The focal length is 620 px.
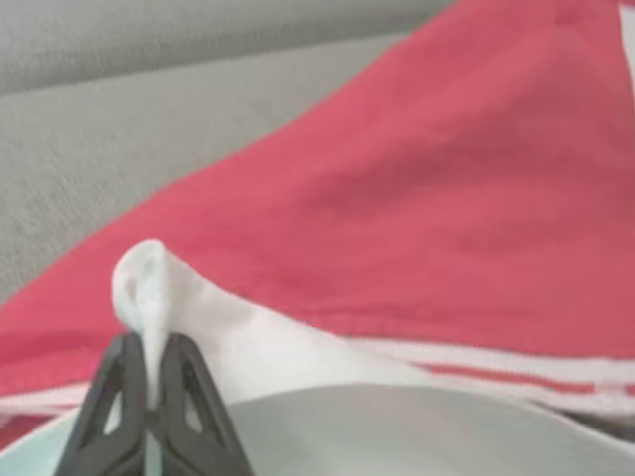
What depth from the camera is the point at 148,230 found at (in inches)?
6.97

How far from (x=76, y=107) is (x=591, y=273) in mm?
226

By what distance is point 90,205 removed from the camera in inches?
8.58

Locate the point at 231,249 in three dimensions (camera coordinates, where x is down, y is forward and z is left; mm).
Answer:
(3, 175, 24)

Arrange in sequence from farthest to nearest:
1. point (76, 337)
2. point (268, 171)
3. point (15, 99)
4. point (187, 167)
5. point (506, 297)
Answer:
point (15, 99) → point (187, 167) → point (268, 171) → point (506, 297) → point (76, 337)

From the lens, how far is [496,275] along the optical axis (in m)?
0.19

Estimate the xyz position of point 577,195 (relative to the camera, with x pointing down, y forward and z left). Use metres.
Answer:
(-0.013, 0.222, -0.079)

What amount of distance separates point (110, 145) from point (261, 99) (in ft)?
0.28

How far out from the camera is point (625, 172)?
23.3cm

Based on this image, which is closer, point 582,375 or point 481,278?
point 582,375

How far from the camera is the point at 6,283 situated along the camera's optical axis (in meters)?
0.18

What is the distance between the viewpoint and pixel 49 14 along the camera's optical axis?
0.51 m

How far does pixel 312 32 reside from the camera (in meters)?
0.59

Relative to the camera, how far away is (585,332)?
0.16 metres

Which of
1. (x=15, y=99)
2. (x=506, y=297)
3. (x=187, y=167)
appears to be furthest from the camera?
(x=15, y=99)

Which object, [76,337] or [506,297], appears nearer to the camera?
[76,337]

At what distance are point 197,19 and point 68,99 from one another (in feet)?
0.89

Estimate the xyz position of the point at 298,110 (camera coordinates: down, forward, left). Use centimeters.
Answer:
(-5.9, 30.2, 1.0)

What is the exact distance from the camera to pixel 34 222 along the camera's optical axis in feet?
0.67

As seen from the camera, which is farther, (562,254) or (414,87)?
(414,87)

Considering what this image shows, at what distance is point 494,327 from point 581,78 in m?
0.12

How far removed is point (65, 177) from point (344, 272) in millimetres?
124

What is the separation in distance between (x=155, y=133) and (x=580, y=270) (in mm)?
172
